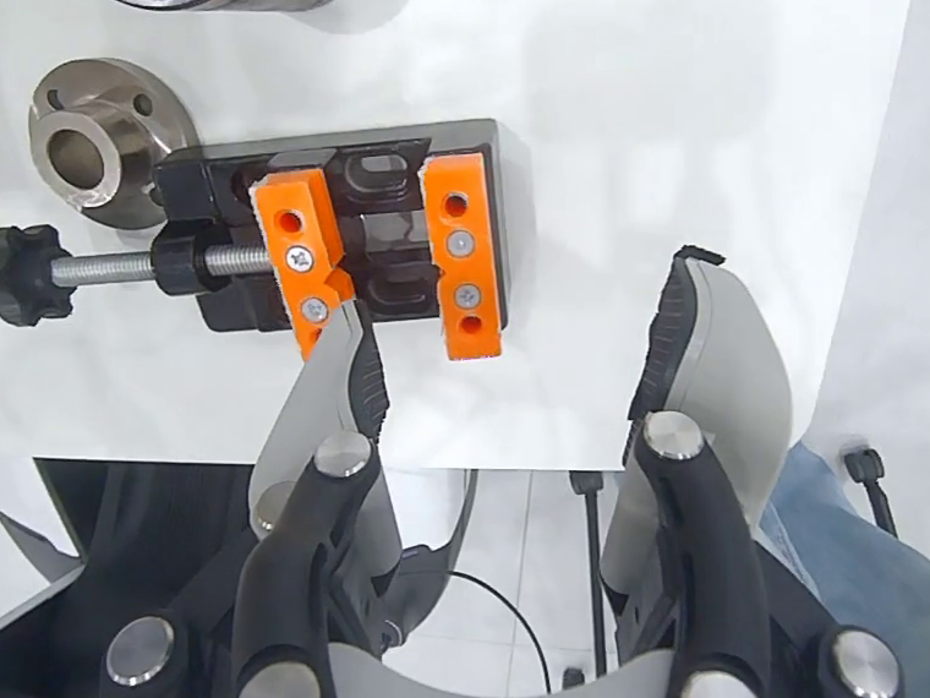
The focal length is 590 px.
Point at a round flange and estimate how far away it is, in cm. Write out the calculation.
Position in the image: (102, 119)
Edges: (77, 208), (135, 66)
Span in pixels = √((135 − 77)² + (208 − 66)²) = 153 px
Real span ≈ 4.9 cm
Distance from the camera = focal length × real span ÷ span in pixels = 590 × 4.9 ÷ 153 = 18.9 cm
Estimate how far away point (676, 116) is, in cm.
18.5
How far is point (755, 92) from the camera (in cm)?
18.0
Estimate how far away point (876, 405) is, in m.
0.869
